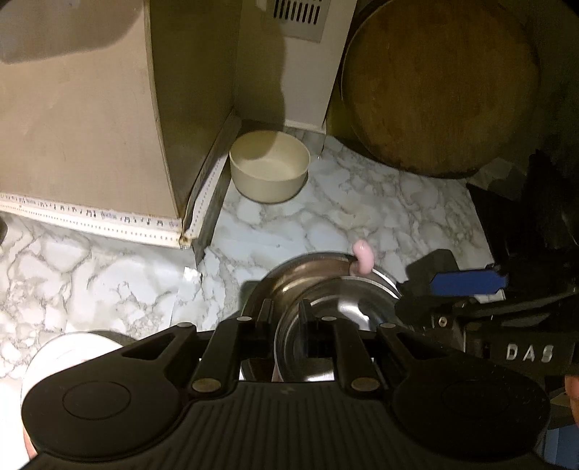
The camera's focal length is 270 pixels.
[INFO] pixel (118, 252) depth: 30 centimetres
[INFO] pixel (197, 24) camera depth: 16 centimetres
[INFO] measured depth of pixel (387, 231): 39 centimetres
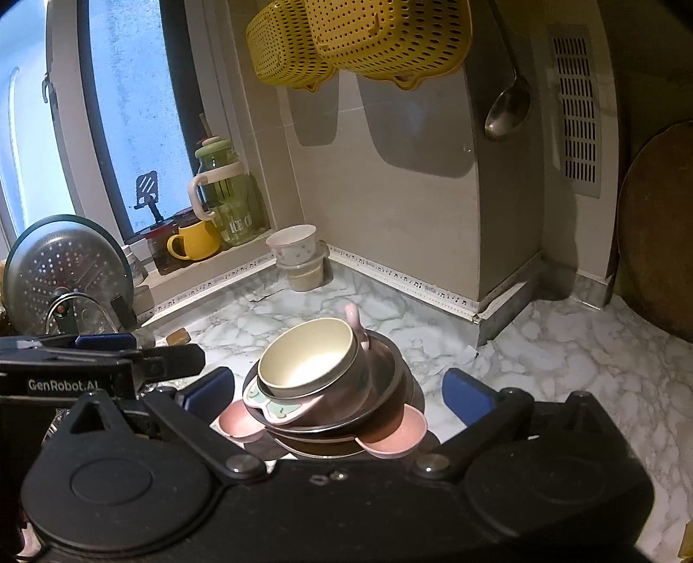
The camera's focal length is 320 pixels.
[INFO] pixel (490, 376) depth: 41 centimetres
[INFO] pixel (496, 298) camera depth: 47 centimetres
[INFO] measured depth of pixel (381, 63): 30 centimetres
